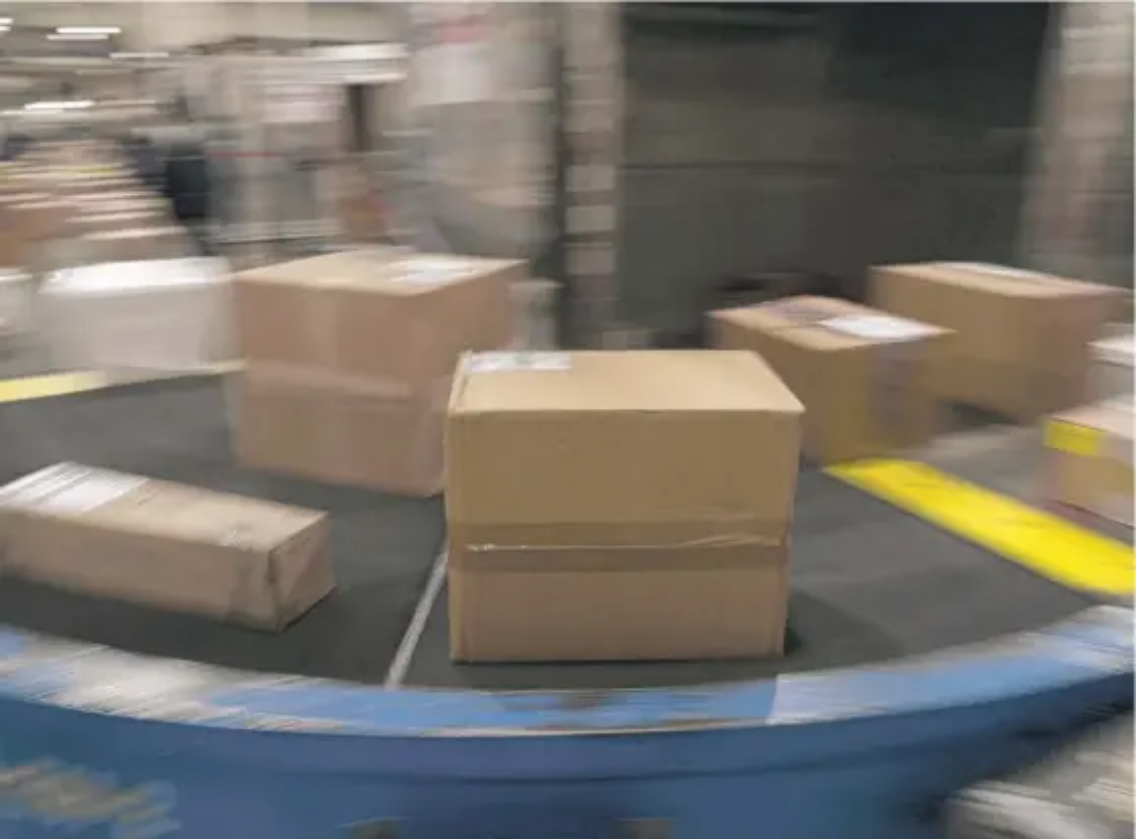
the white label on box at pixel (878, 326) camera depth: 96.4 inches
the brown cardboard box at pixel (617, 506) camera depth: 71.8 inches
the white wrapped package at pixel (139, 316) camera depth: 122.2 inches
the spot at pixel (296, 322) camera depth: 90.3 inches
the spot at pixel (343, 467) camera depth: 92.8 inches
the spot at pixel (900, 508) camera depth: 90.2 inches
